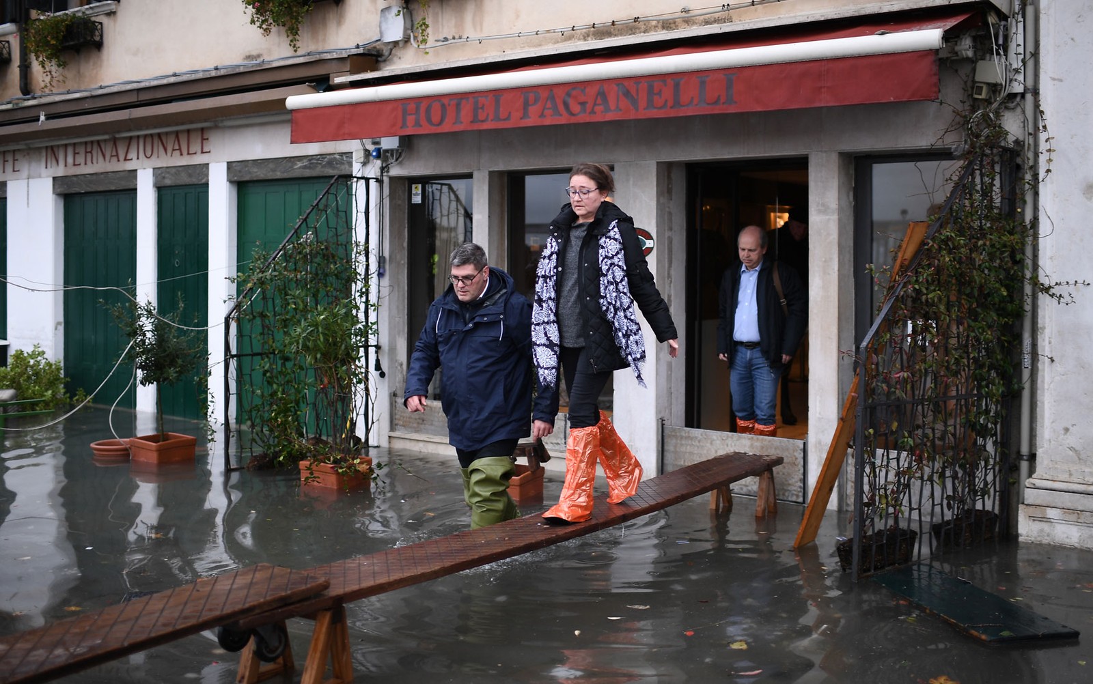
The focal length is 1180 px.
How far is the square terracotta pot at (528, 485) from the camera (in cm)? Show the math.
Opposite edges: (518, 462), (518, 504)
Real size ≈ 29.1 cm
Apparent size = 504 − 462 = 42 px
Depth = focal length × real size / apparent size = 1180 × 29.1 / 42 = 817.6 cm
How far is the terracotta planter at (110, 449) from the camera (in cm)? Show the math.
Opposite edges: (91, 449), (129, 449)
Real size ≈ 32.5 cm
Apparent size = 129 − 91 = 38 px
Depth = focal length × real size / apparent size = 1180 × 32.5 / 38 = 1009.2 cm
